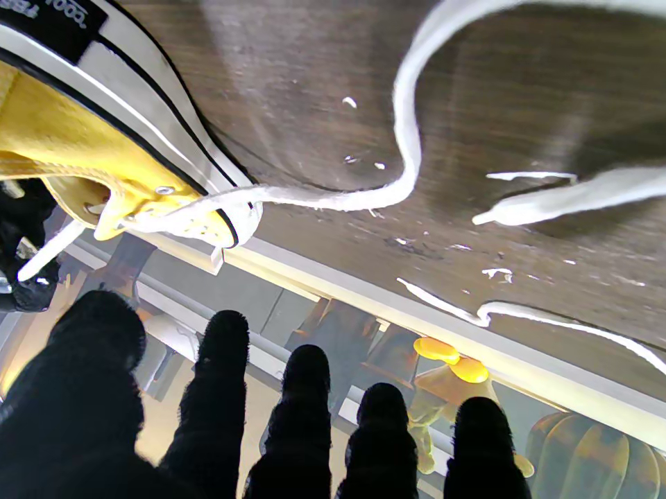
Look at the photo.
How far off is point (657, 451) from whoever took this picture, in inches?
14.3
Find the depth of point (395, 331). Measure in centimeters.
48.2
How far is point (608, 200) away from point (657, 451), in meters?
0.394
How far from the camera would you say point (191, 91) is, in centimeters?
16.2
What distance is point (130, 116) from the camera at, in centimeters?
13.3
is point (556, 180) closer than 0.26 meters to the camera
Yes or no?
yes
